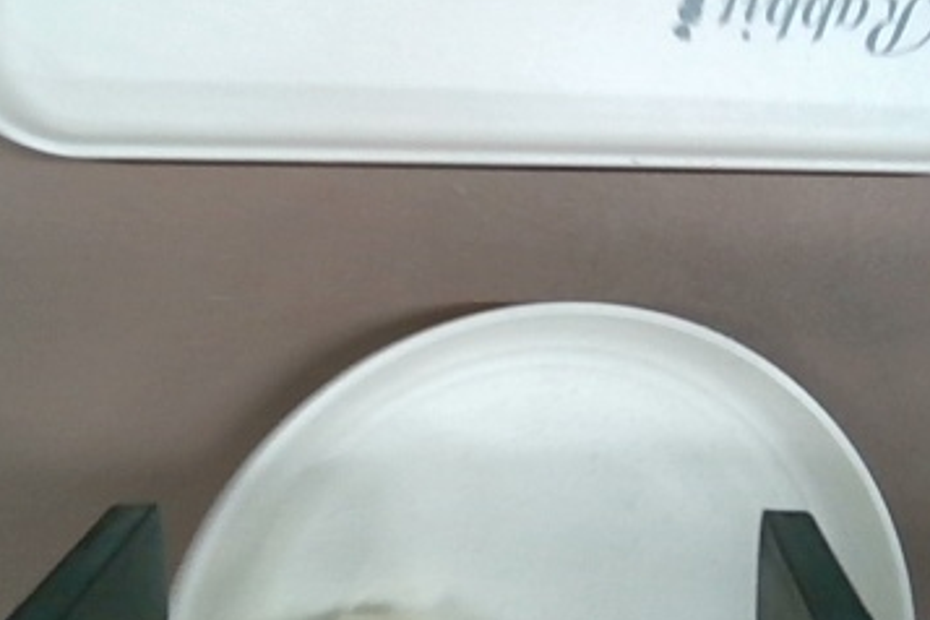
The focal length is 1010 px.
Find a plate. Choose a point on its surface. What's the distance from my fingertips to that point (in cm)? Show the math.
Where the fingertips would meet: at (460, 570), depth ≈ 16.4 cm
Plate: at (543, 483), depth ≈ 27.4 cm
Ahead = object depth - fingertip depth = 27.4 - 16.4 = 11.0 cm
Right of the fingertips ≈ 1.6 cm
Down from the fingertips ≈ 1.8 cm
Total distance = √(ahead² + right² + down²) = √(11.0² + 1.6² + 1.8²) = 11.3 cm
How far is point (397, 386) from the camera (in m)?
0.260
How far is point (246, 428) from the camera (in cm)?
26.4
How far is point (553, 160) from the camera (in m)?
0.272
